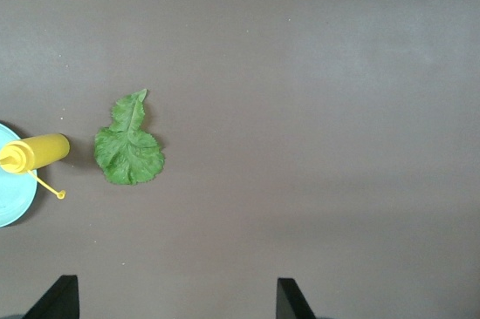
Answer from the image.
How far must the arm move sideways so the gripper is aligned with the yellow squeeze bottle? Maybe 22.9 centimetres left.
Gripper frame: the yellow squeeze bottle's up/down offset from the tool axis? Around 3.5 centimetres up, I think.
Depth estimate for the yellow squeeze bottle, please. Estimated at 45.0 centimetres.
